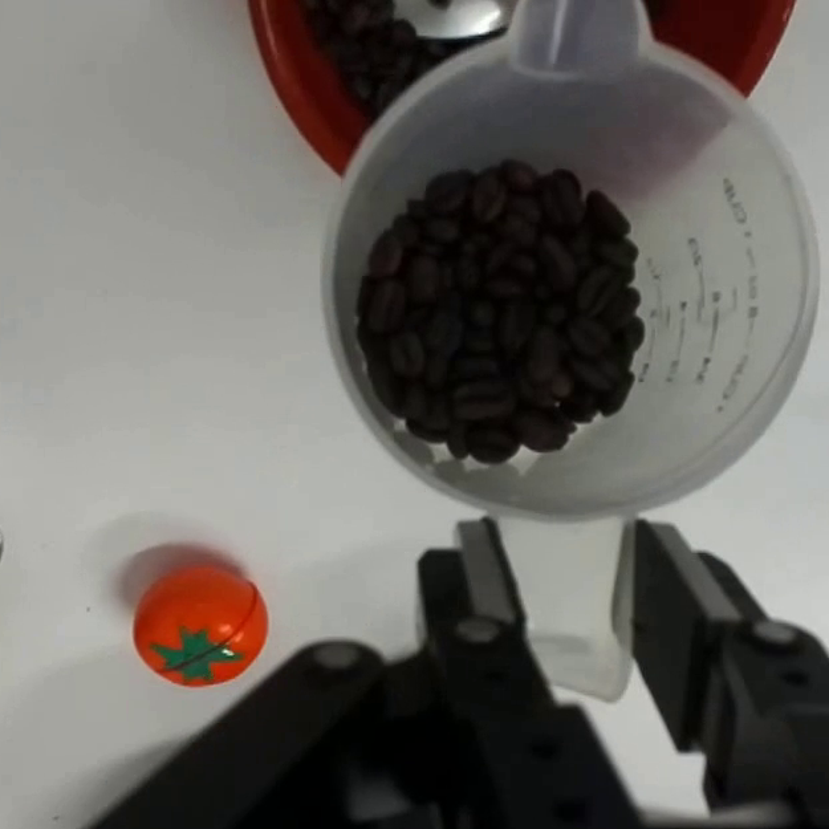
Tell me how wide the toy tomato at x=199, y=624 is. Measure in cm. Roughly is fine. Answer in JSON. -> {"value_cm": 6}
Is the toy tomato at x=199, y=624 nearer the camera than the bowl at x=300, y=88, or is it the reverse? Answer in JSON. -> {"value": "bowl"}
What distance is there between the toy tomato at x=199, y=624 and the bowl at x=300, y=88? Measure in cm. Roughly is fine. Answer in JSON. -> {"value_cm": 24}
